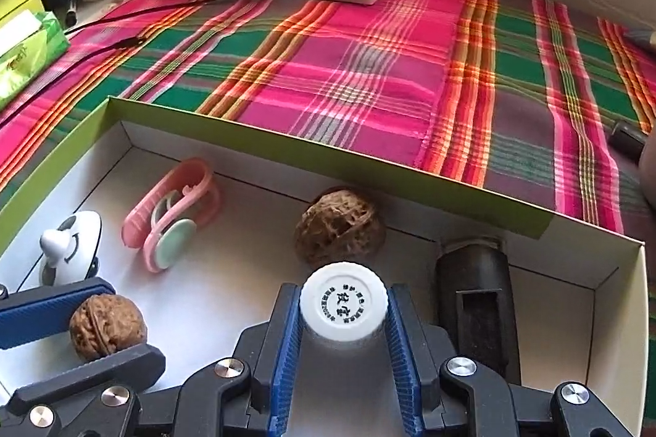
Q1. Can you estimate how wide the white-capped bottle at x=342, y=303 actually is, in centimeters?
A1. 2.6 centimeters

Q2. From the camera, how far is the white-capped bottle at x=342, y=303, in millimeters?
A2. 110 millimeters

